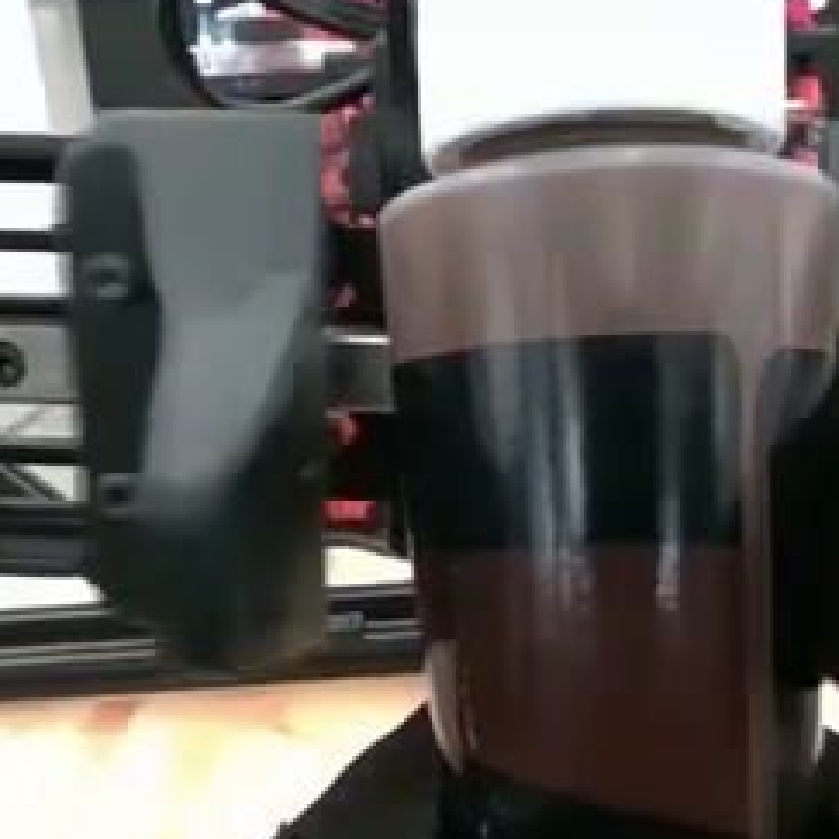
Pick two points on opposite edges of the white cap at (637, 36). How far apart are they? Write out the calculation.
Real size ≈ 2.6 cm
Edge pixels: (420, 45), (785, 30)
Size in the image = √((785 - 420)² + (45 - 30)²) = 365 px
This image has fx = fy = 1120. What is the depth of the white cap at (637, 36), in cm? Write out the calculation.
Distance = focal length · real size / size in the image = 1120 · 2.6 / 365 = 8.0 cm
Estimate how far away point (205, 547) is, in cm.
8.0
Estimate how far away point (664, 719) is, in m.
0.07
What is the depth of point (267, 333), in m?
0.09
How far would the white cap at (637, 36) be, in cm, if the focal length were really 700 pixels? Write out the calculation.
Distance = focal length · real size / size in the image = 700 · 2.6 / 365 = 5.0 cm
